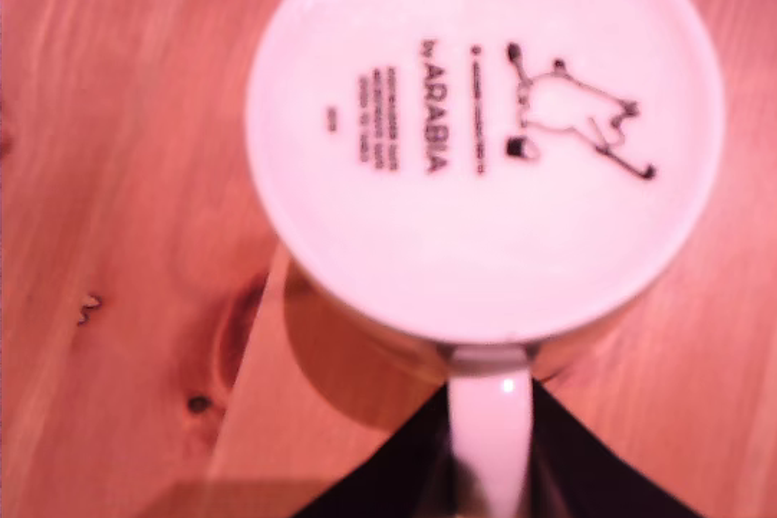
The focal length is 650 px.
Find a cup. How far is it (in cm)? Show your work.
Location: (484, 91)
Edges: (331, 297), (718, 67)
Size in pixels = √((718 − 331)² + (297 − 67)²) = 450 px
Physical size ≈ 6.6 cm
Distance = focal length × physical size ÷ size in pixels = 650 × 6.6 ÷ 450 = 9.5 cm
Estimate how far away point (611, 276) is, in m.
0.091
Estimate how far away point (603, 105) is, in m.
0.097
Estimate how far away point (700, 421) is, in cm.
18.1
